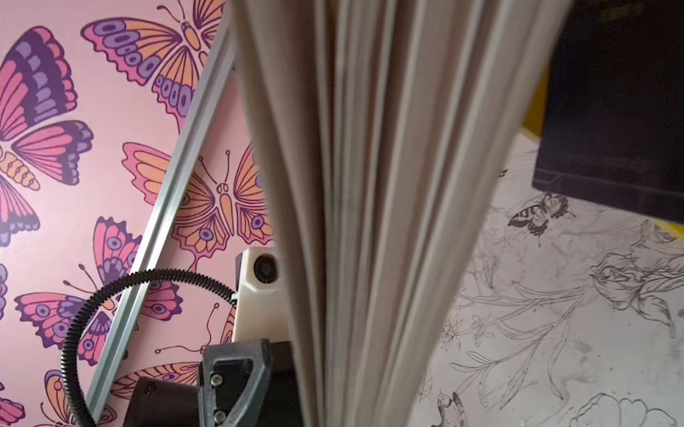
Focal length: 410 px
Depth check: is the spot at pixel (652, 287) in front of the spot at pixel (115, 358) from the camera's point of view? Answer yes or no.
Yes.
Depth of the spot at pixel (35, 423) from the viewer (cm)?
65.3 centimeters.
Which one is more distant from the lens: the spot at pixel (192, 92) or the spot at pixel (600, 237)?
The spot at pixel (192, 92).
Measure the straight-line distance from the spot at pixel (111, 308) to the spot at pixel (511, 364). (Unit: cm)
57.4 centimeters.
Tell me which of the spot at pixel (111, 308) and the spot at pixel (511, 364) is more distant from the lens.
The spot at pixel (111, 308).
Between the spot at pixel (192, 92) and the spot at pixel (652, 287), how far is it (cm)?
55.3 centimeters.
